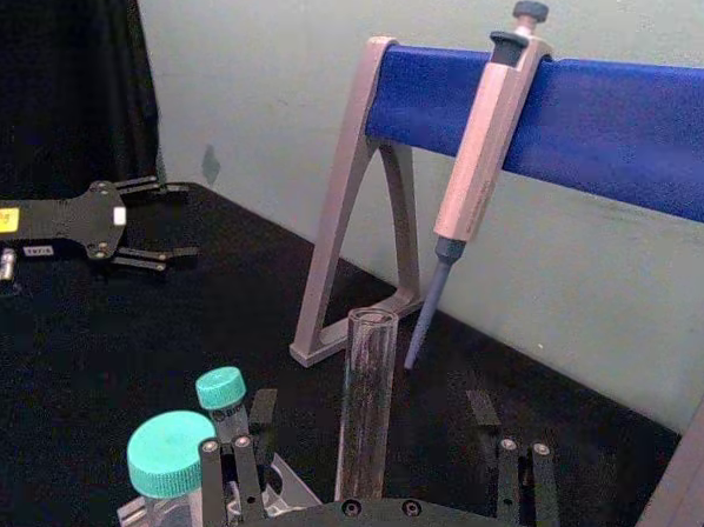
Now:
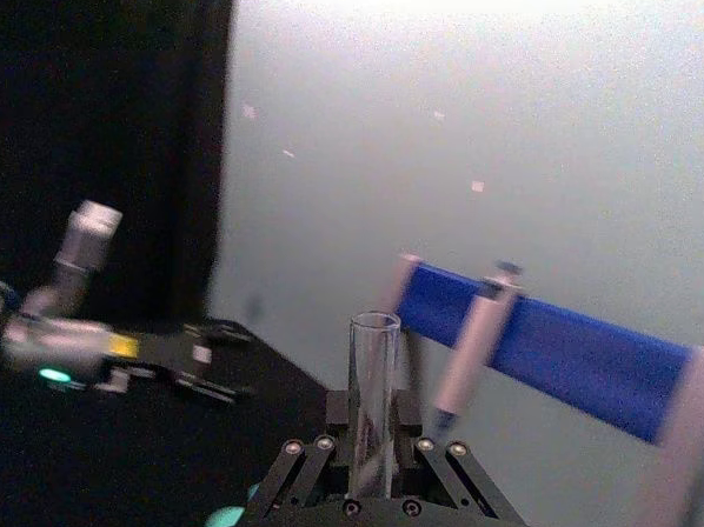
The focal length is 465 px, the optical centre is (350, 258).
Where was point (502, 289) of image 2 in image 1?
[524, 46]
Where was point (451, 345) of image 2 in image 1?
[448, 152]
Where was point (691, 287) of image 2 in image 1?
out of view
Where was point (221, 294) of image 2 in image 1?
[171, 155]
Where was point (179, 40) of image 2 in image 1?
out of view
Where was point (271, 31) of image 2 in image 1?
out of view
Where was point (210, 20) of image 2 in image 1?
out of view
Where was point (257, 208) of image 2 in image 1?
[186, 37]
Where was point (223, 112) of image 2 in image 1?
out of view
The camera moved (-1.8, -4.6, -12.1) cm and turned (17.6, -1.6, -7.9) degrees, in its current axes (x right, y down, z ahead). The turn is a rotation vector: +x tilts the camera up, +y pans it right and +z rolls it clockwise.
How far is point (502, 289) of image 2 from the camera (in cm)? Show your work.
Same point in image 1: (524, 46)
Lens distortion: small
With the camera's turn undone = (524, 46) rotated by (-17.6, 1.6, 7.9) degrees = (541, 224)
Parallax in y = 224 - 289 = -65 px
Pixels from centre = 224 - 258 = -34 px
Depth = (focal length * move down - pixels from centre * move ahead) / parallax = (465 * (-4.6) - (-34) * (-12.1)) / (-65) = (-2139 - 411.4) / (-65) = -2550.4 / (-65) = 39.2 cm
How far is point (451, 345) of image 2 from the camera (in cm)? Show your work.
Same point in image 1: (448, 152)
Lens distortion: small
With the camera's turn undone = (448, 152) rotated by (-17.6, 1.6, 7.9) degrees = (464, 311)
Parallax in y = 311 - 345 = -34 px
Pixels from centre = 311 - 258 = 53 px
Depth = (focal length * move down - pixels from centre * move ahead) / parallax = (465 * (-4.6) - 53 * (-12.1)) / (-34) = (-2139 - (-641.3)) / (-34) = -1497.7 / (-34) = 44.1 cm
